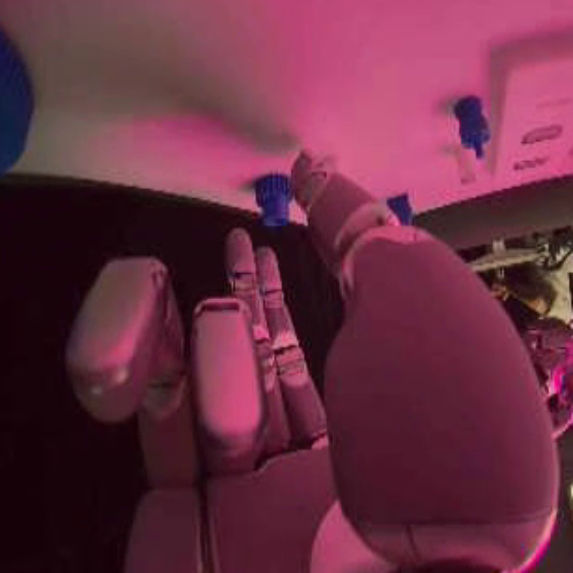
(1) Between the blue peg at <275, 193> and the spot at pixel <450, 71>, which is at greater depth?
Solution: The blue peg at <275, 193>
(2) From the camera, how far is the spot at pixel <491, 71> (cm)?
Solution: 6 centimetres
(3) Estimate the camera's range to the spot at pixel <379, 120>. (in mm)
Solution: 99 millimetres
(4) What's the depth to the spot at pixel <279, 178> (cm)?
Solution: 14 centimetres
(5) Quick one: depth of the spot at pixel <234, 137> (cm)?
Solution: 10 centimetres
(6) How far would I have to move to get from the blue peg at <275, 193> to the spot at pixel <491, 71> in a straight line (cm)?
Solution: 12 centimetres
